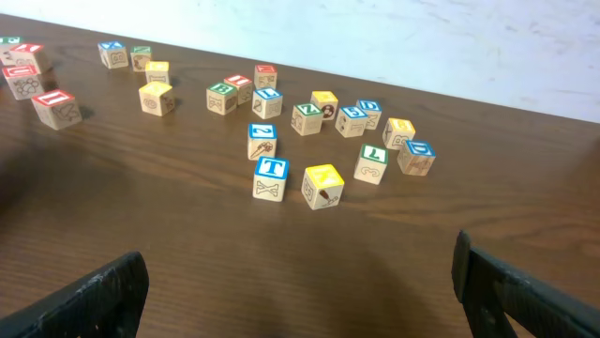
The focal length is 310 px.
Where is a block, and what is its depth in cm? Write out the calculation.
Pixel: (322, 182)
Endpoints: (301, 190), (343, 182)
Size in pixels = sqrt((343 - 301)^2 + (190 - 182)^2) = 43 px
Actual size: about 4.3 cm
Depth = focal length * actual size / size in pixels = 310 * 4.3 / 43 = 31.0 cm
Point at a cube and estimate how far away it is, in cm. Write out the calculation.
Pixel: (54, 103)
Endpoints: (50, 92), (63, 127)
Size in pixels = sqrt((63 - 50)^2 + (127 - 92)^2) = 37 px
Actual size: about 4.0 cm
Depth = focal length * actual size / size in pixels = 310 * 4.0 / 37 = 33.5 cm
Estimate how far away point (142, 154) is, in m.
0.323
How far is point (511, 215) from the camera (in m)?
0.330
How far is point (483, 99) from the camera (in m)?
0.564
